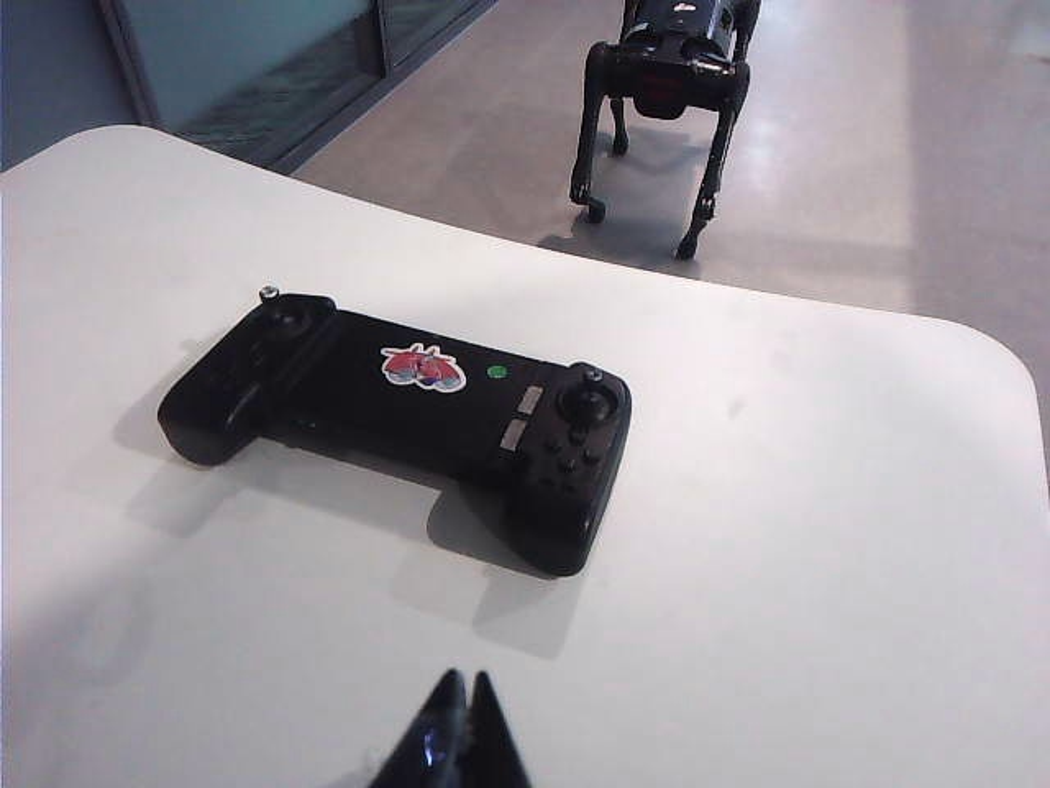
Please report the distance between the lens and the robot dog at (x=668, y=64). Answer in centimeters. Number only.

140.2

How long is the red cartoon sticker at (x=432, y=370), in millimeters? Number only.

42

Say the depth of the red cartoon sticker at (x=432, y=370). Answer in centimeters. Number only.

38.9

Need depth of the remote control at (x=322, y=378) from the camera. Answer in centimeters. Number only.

38.0

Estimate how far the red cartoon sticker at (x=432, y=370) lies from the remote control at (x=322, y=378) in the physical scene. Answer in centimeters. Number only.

5.6

